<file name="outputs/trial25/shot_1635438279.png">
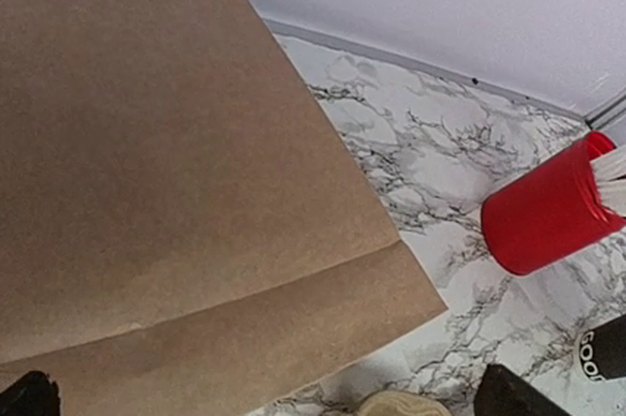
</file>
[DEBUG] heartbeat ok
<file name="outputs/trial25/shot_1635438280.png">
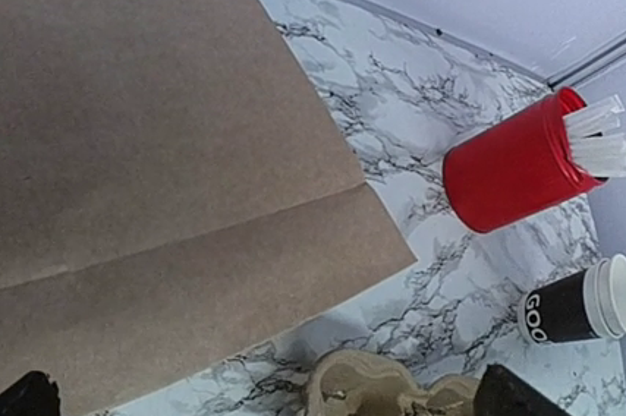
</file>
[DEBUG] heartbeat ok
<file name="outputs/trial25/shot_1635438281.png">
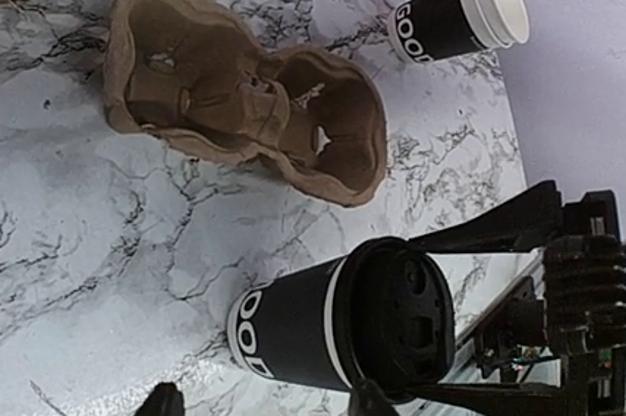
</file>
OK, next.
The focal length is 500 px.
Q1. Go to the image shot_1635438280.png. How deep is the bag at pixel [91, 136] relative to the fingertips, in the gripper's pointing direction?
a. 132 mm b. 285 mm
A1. a.

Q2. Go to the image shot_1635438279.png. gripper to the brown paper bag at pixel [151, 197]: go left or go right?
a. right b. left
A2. b.

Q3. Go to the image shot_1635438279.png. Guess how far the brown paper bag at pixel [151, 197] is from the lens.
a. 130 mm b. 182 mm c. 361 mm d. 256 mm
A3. d.

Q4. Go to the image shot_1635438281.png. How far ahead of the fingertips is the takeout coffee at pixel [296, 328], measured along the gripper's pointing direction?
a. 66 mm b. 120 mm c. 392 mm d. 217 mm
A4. b.

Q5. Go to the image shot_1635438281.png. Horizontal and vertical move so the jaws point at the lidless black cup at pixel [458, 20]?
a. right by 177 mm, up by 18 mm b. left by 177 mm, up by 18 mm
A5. a.

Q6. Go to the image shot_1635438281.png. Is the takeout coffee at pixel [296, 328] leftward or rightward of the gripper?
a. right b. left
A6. a.

